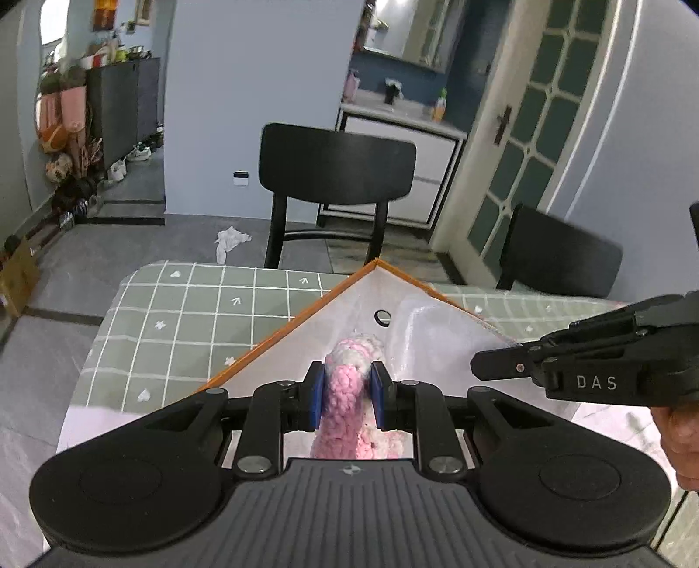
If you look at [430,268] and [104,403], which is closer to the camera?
[104,403]

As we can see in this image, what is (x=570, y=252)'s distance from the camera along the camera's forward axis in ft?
2.128

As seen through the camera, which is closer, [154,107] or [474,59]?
[474,59]

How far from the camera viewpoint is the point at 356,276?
0.317 m

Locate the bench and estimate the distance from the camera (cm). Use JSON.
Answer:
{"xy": [197, 315], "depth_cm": 36.9}

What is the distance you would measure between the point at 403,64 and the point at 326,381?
2299 mm

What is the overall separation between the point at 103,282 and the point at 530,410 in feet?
5.745

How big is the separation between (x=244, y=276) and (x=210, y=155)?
144.1 centimetres

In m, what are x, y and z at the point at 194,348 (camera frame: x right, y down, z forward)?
(-0.178, 0.065, 0.333)

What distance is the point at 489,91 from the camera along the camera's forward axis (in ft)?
4.800

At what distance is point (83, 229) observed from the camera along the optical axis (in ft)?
4.949

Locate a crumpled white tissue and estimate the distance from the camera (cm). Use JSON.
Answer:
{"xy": [230, 243], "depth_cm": 170.2}

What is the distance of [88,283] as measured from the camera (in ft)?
4.026

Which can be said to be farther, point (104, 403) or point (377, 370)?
point (104, 403)

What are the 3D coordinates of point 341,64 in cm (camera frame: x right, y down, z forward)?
(-5.5, -111.1, 132.2)

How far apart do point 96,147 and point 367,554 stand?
2783 mm

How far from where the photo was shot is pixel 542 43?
1129mm

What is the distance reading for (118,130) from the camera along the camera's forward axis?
196.4 centimetres

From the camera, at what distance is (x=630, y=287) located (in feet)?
2.577
